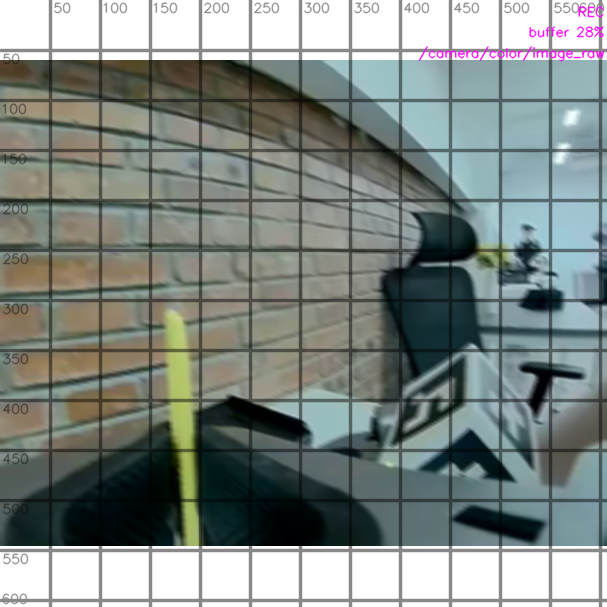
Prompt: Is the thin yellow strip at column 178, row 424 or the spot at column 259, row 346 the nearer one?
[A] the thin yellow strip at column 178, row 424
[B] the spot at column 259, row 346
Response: [A] the thin yellow strip at column 178, row 424

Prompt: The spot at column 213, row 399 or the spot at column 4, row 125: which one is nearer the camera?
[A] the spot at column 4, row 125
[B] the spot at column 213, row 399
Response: [A] the spot at column 4, row 125

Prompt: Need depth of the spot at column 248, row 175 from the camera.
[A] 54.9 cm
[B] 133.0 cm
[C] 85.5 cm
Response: [A] 54.9 cm

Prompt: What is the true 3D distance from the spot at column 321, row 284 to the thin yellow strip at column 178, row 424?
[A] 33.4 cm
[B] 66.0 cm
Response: [B] 66.0 cm

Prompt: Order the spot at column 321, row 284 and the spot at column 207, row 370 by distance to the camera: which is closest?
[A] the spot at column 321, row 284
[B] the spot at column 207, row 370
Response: [B] the spot at column 207, row 370

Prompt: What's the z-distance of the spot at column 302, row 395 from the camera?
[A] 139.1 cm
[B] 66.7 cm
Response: [B] 66.7 cm

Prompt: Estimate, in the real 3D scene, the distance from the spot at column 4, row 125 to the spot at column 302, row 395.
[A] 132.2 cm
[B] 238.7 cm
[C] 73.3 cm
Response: [C] 73.3 cm

